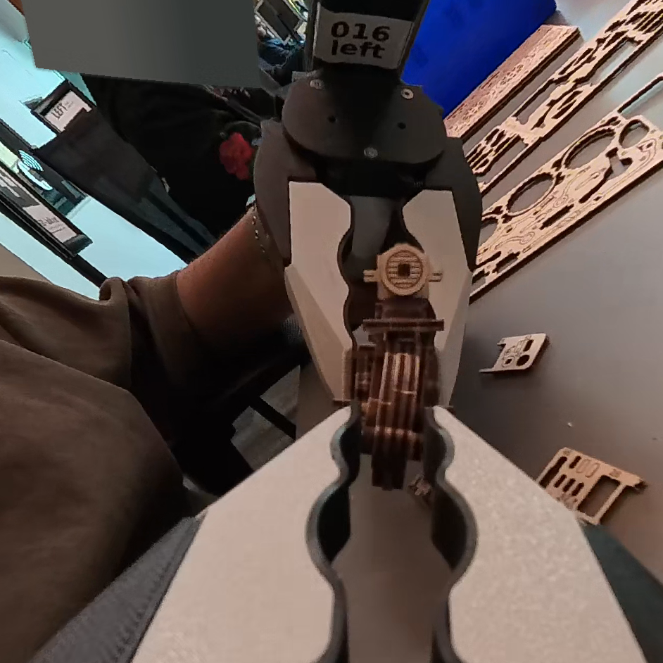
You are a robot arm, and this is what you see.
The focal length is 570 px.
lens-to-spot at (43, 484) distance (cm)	28.9
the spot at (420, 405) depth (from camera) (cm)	14.0
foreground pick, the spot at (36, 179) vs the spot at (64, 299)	spot at (64, 299)
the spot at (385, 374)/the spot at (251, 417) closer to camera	spot at (385, 374)
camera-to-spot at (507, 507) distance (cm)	9.0
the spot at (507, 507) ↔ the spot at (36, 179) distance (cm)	532.3
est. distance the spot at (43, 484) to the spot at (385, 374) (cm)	22.3
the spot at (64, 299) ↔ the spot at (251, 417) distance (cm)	50.8
